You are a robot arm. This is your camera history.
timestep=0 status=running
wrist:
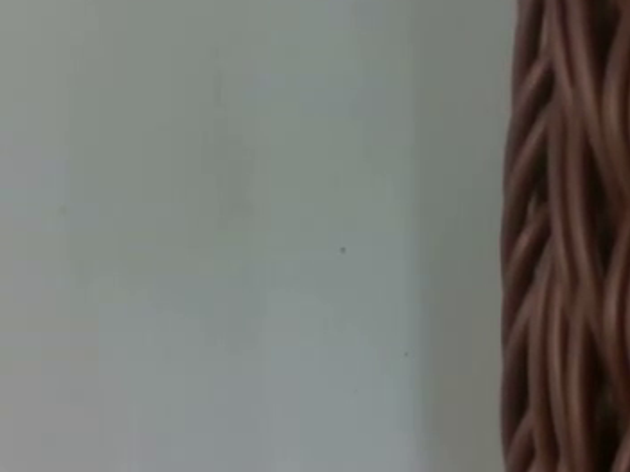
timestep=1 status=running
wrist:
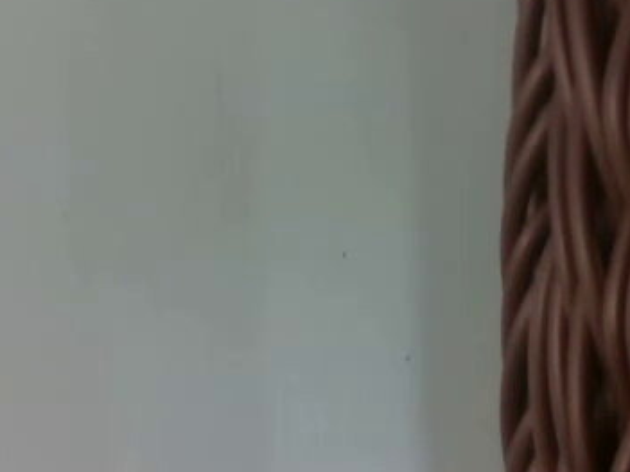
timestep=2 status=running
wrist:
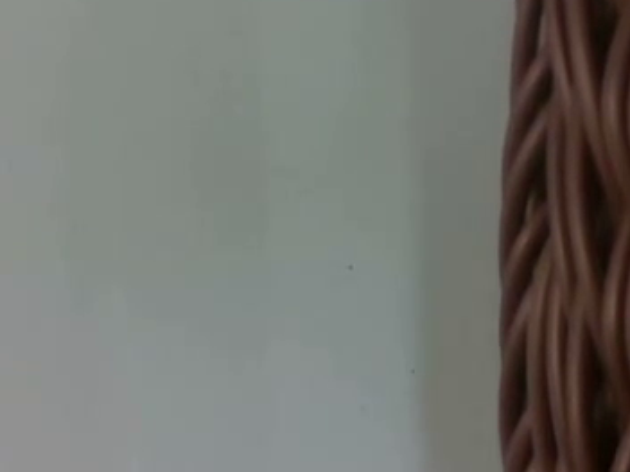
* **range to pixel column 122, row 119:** 0.241 meters
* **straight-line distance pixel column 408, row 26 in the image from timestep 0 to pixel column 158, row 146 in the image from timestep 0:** 0.071 meters
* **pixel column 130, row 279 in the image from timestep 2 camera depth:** 0.244 meters
